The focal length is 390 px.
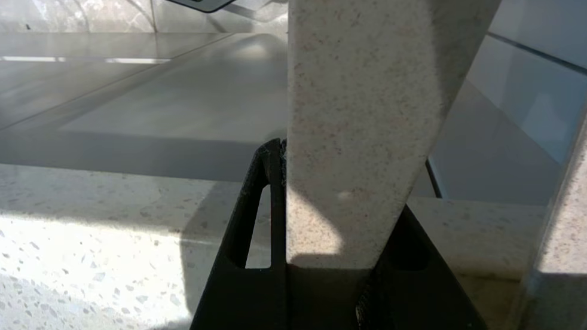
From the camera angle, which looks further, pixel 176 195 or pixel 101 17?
pixel 101 17

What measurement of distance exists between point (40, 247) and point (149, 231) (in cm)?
4.6

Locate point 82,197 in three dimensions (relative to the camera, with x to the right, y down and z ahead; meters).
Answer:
(-0.083, 0.013, 0.146)

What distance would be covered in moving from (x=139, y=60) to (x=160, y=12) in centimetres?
38.3

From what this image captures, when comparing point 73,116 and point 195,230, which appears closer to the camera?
point 195,230

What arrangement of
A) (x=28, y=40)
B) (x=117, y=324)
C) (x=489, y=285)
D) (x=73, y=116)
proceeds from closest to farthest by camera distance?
(x=489, y=285)
(x=117, y=324)
(x=73, y=116)
(x=28, y=40)

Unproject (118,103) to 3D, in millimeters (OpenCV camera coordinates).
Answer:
(-165, -58, 353)

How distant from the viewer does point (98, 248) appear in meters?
0.13

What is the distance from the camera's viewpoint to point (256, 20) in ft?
2.83

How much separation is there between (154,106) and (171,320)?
9.67 inches

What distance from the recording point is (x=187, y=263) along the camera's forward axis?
12.9 centimetres

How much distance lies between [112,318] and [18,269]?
41 mm

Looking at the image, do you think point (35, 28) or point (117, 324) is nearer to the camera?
point (117, 324)

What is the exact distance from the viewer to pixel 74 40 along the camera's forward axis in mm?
756

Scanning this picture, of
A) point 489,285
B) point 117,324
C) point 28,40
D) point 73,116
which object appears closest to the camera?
point 489,285

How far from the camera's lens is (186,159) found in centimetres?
24.1

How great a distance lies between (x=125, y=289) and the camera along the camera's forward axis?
0.14 m

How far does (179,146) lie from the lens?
0.26 m

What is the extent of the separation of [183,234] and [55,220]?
0.05 meters

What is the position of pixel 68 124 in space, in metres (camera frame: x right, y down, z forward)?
(-0.177, -0.032, 0.293)

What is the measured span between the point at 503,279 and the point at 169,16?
3.000 ft

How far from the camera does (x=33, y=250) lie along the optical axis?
0.453ft

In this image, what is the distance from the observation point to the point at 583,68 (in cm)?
21.5
